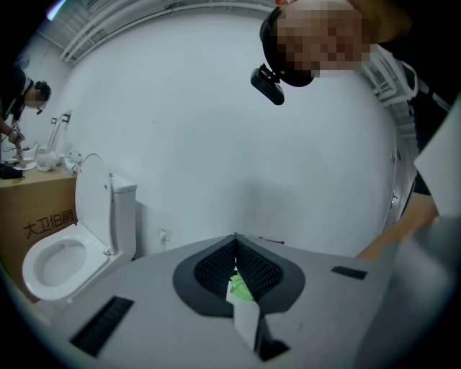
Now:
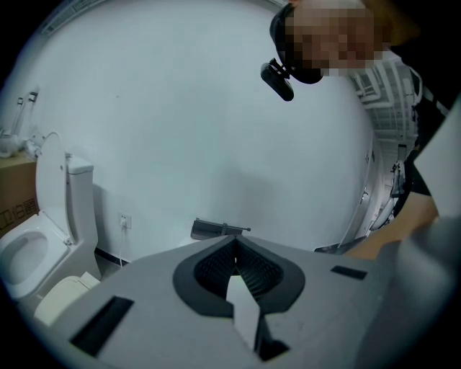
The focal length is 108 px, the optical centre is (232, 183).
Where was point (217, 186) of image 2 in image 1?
[253, 202]
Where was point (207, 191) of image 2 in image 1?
[244, 207]
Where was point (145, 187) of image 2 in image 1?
[187, 204]
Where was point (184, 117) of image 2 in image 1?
[221, 140]
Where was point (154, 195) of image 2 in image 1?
[195, 211]
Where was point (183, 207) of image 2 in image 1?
[222, 222]
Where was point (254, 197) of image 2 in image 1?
[287, 211]
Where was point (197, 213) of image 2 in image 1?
[234, 228]
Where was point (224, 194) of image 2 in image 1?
[260, 210]
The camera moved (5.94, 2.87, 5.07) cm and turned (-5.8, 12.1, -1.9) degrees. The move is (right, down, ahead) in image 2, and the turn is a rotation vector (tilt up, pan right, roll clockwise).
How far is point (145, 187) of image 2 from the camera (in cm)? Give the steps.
Same point in image 1: (187, 204)
Lens distortion: too large to triangulate
Depth by eye: about 42.2 cm
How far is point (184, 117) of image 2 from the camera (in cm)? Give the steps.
Same point in image 1: (221, 140)
Lens distortion: too large to triangulate
Depth by eye: about 40.4 cm
